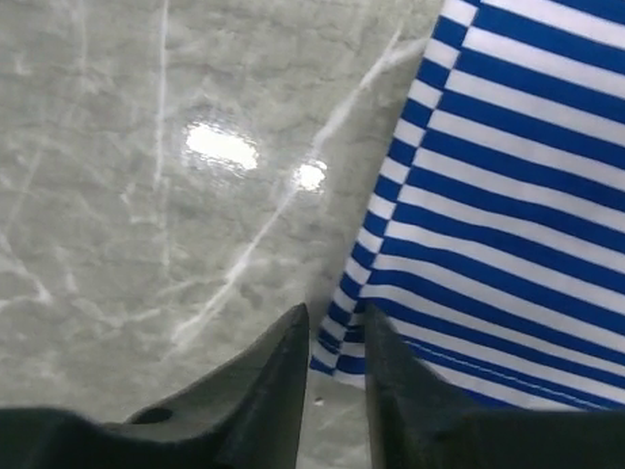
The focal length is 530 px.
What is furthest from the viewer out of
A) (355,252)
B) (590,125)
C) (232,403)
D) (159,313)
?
(159,313)

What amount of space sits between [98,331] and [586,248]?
148mm

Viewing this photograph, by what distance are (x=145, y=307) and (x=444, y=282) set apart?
9.2 cm

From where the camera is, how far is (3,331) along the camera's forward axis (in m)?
0.18

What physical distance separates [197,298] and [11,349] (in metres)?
0.07

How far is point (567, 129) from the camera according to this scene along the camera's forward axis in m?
0.12

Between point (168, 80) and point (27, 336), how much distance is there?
10.2 cm

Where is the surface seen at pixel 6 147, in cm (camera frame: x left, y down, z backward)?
(8.9, -2.5, -16.2)

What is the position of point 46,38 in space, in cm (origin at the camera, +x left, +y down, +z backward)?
(7.1, -5.2, -14.9)

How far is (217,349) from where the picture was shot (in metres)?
0.17

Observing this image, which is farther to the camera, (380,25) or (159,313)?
(159,313)

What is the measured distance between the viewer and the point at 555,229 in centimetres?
12.7

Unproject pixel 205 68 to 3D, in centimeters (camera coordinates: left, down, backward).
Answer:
(2.7, -4.2, -14.0)

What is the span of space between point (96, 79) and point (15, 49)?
24 millimetres

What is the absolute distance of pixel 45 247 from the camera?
17.0 centimetres

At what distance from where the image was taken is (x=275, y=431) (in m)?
0.10

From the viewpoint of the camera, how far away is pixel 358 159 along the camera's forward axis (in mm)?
138

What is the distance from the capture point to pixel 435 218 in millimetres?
132

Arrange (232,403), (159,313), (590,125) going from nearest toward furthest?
(232,403)
(590,125)
(159,313)

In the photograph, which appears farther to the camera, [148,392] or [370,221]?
[148,392]

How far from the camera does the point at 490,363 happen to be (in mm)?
142

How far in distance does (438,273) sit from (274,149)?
0.176 feet

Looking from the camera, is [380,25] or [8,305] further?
[8,305]
